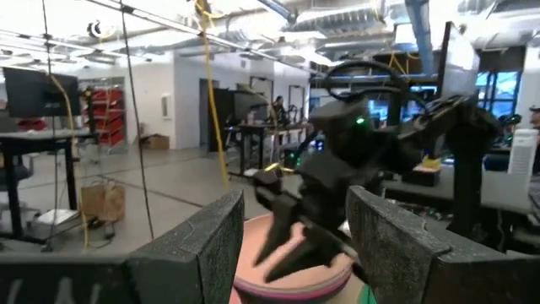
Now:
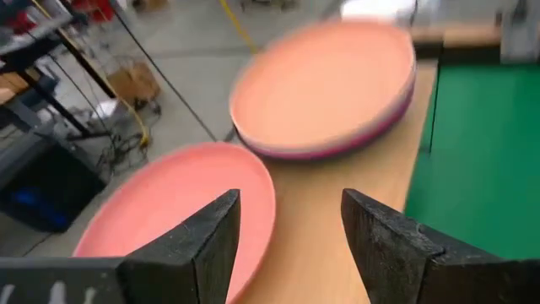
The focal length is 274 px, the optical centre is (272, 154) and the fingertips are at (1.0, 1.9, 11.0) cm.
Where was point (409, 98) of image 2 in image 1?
[343, 280]
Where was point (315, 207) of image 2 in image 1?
out of view
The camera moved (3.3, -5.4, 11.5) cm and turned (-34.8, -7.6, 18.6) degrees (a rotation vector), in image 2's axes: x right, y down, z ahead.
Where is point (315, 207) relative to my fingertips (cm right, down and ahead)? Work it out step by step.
Same point in image 1: out of view, so can't triangulate
Estimated depth ≈ 23.2 cm
Right of the camera = (x − centre x) × depth ÷ focal length = (315 − 272) × 23.2 ÷ 274 = 3.6 cm
Down from the camera = (y − centre y) × depth ÷ focal length = (207 − 154) × 23.2 ÷ 274 = 4.5 cm
From the fingertips = (right, down, depth) − fingertips = (3.6, 4.5, 23.2) − (1.0, 1.9, 11.0) = (2.6, 2.6, 12.2) cm
If I closed now, would that point be between the fingertips? no
